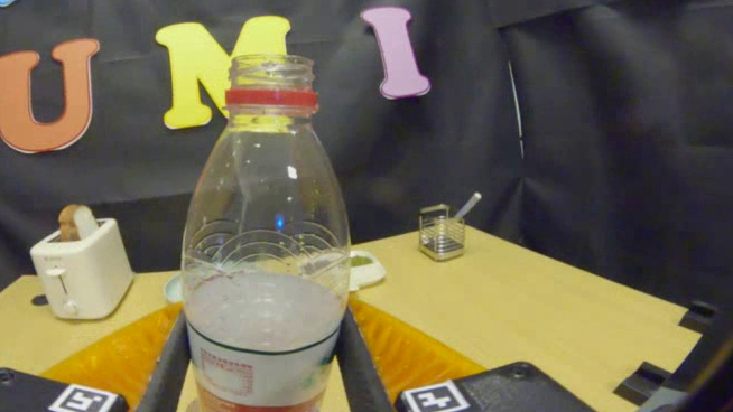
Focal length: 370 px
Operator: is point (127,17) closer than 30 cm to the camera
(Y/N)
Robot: N.
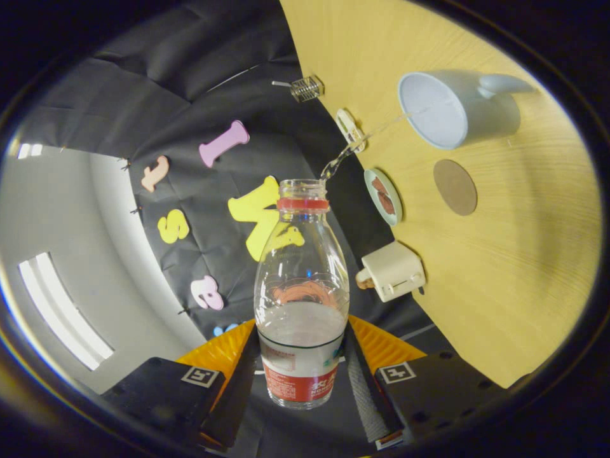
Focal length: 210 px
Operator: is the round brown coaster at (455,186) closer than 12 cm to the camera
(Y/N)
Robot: N.
